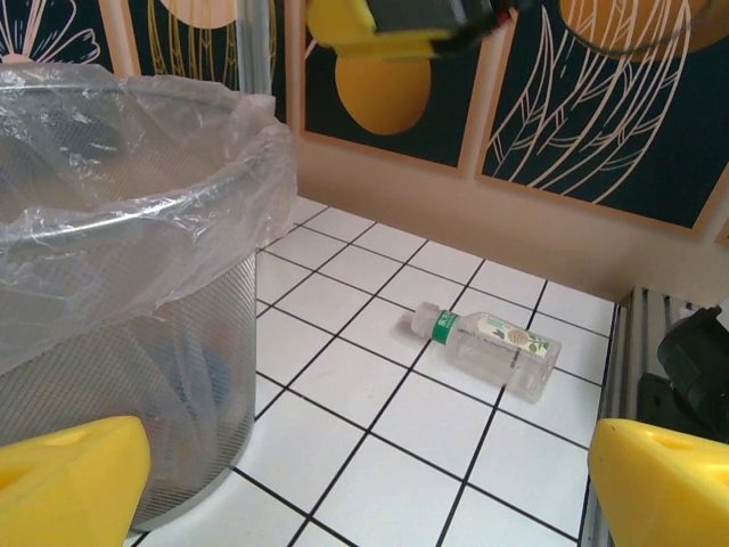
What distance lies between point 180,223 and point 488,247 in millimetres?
657

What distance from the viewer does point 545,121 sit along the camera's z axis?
659mm

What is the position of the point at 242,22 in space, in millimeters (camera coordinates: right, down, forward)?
(-211, -446, 786)

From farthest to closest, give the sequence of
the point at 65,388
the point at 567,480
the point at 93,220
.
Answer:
the point at 567,480 > the point at 65,388 > the point at 93,220

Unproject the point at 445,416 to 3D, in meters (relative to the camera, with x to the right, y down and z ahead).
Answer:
(0.086, 0.145, 0.464)

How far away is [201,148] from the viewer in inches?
14.52

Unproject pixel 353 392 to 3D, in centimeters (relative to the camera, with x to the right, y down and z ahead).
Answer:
(-0.9, 12.4, 48.0)

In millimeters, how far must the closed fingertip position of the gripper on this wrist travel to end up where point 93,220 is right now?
157

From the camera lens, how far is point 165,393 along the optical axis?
28.1cm

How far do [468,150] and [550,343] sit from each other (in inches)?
14.78

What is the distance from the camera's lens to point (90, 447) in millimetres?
76

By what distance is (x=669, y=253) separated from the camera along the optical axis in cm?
65.7

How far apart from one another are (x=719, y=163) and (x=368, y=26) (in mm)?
611

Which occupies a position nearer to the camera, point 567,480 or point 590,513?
point 590,513

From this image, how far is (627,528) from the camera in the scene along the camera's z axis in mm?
83

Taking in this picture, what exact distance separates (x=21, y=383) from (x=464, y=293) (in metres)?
0.529

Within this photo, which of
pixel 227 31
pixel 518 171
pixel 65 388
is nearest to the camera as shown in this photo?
pixel 65 388

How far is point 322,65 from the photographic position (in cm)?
78.9

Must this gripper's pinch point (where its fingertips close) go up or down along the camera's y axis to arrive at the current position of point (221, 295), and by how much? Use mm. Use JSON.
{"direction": "up", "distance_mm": 22}

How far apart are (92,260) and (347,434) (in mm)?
310

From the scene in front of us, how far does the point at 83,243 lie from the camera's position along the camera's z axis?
186 mm

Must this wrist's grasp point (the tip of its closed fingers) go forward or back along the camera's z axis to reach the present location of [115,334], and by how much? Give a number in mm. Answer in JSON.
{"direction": "forward", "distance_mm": 138}

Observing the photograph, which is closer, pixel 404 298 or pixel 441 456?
pixel 441 456

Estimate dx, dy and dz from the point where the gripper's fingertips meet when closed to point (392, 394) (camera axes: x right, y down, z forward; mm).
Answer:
(31, 93, 389)

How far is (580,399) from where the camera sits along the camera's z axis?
498 mm

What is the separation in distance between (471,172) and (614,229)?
0.236 metres

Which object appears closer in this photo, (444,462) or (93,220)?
(93,220)
